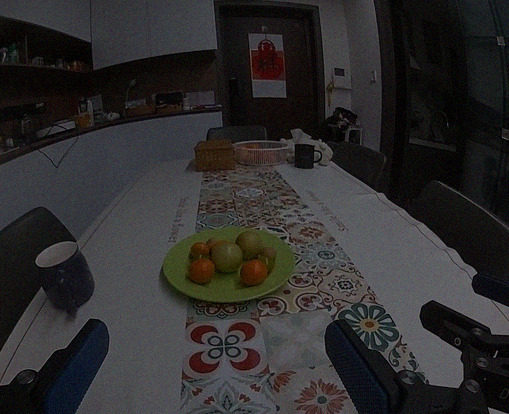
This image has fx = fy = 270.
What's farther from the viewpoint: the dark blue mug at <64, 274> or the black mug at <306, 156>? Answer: the black mug
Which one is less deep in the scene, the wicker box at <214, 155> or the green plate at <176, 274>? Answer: the green plate
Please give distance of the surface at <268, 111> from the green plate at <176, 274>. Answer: 2378 mm
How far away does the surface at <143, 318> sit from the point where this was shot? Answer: 322 mm
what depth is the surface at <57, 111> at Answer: 1595 mm
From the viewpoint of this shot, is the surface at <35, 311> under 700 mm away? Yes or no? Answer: yes
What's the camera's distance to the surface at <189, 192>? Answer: 814 mm
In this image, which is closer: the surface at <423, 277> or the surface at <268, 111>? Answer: the surface at <423, 277>
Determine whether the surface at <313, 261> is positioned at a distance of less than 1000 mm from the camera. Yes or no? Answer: yes
